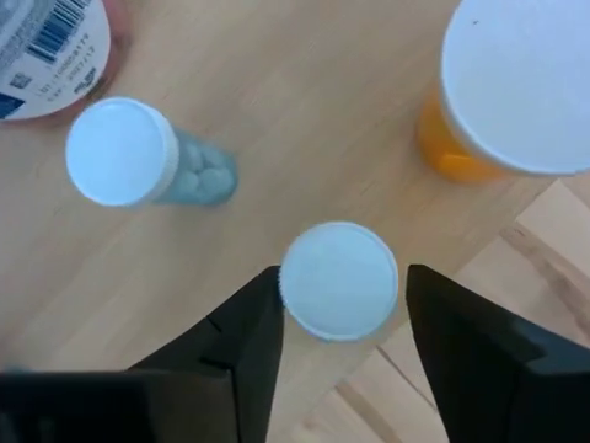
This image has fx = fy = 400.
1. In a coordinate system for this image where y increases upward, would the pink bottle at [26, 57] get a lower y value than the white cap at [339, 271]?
no
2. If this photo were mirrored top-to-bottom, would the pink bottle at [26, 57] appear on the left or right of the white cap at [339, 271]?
left
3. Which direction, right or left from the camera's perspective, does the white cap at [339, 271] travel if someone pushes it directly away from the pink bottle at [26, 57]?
right
